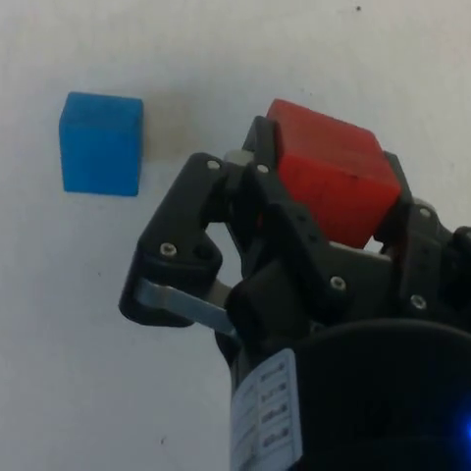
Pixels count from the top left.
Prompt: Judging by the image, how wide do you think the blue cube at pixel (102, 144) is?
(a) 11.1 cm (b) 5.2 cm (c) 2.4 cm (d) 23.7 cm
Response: (b) 5.2 cm

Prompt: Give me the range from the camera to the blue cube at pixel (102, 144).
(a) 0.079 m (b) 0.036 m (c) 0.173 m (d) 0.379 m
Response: (d) 0.379 m

